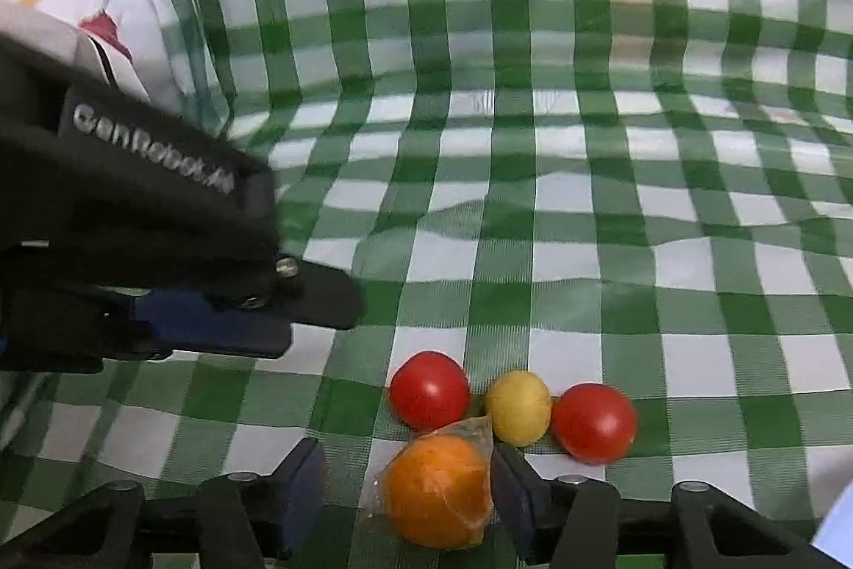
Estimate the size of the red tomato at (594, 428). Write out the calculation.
True size ≈ 3.1 cm
Edges: (594, 383), (594, 463)
Size in pixels = 463 − 383 = 80 px
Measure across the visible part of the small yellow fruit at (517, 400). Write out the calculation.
True size ≈ 2.9 cm
Edges: (508, 373), (532, 443)
Size in pixels = √((532 − 508)² + (443 − 373)²) = 74 px
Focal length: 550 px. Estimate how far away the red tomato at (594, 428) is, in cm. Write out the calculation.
Depth = focal length × true size ÷ size in pixels = 550 × 3.1 ÷ 80 = 21.3 cm
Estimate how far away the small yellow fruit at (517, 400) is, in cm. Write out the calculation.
Depth = focal length × true size ÷ size in pixels = 550 × 2.9 ÷ 74 = 21.6 cm
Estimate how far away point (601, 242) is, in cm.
27.2
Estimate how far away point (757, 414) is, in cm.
19.8
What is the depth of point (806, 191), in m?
0.277
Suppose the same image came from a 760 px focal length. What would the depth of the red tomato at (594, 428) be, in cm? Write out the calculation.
Depth = focal length × true size ÷ size in pixels = 760 × 3.1 ÷ 80 = 29.4 cm
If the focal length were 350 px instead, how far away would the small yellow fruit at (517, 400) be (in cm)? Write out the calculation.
Depth = focal length × true size ÷ size in pixels = 350 × 2.9 ÷ 74 = 13.7 cm
